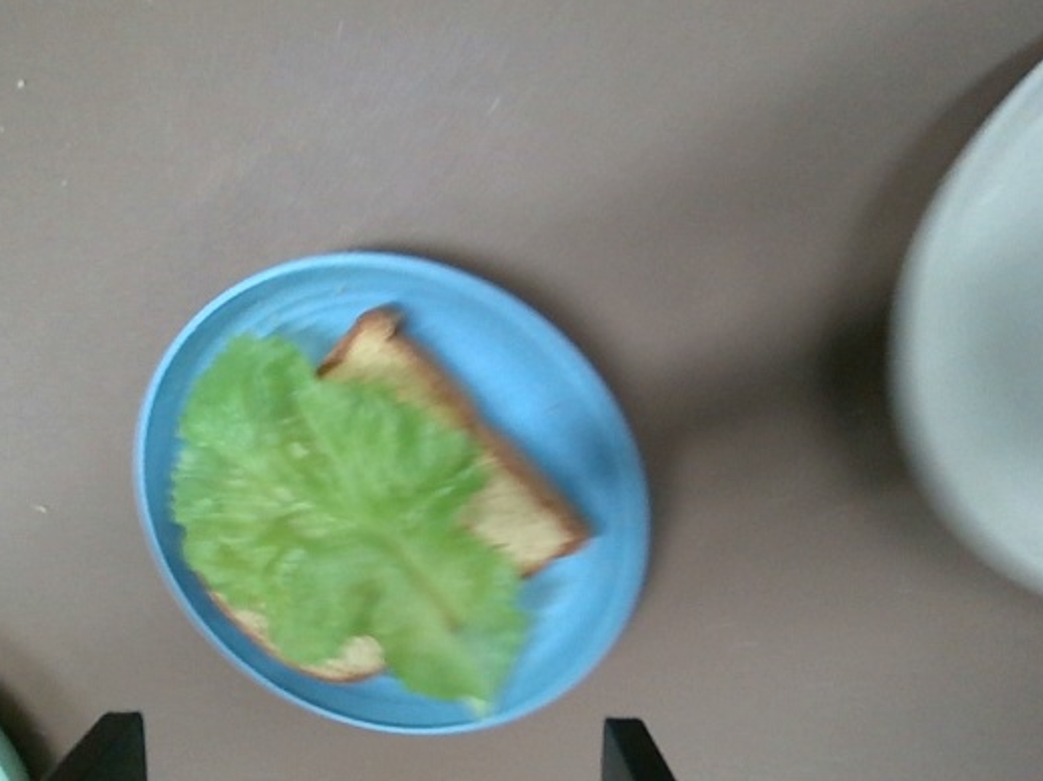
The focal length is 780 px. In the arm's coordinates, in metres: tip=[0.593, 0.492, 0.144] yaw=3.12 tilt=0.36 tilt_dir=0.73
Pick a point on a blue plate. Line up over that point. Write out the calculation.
Blue plate: at (530, 379)
Where the gripper would land: (486, 513)
Offset right in the picture ≈ 0.012 m
Offset up in the picture ≈ 0.044 m
Picture right, in the arm's axes = (cos(yaw), sin(yaw)) = (cos(3.12), sin(3.12)) = (-1.000, 0.022)
Picture up, in the arm's axes = (-sin(yaw), cos(yaw)) = (-0.022, -1.000)
Move = offset right × picture right + offset up × picture up = 0.012 × (-1.000, 0.022) + 0.044 × (-0.022, -1.000) = (-0.013, -0.044) m
New position = tip + move = (0.593, 0.492) + (-0.013, -0.044) = (0.580, 0.448) m
Length of the move = √((-0.013)² + (-0.044)²) = 0.046 m
Lined up before moving (within 0.02 m)? 0.046 ≥ 0.02, so no
